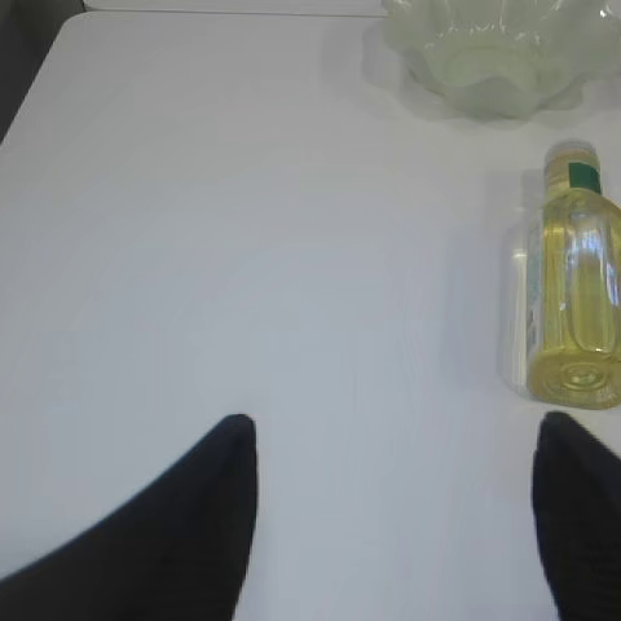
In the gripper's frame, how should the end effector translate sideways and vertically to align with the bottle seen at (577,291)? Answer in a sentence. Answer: The gripper should go 0.111 meters to the right and 0.064 meters down.
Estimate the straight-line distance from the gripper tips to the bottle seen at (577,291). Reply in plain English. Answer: Straight-line range from the fingertips to the bottle seen at (577,291): 0.282 meters.
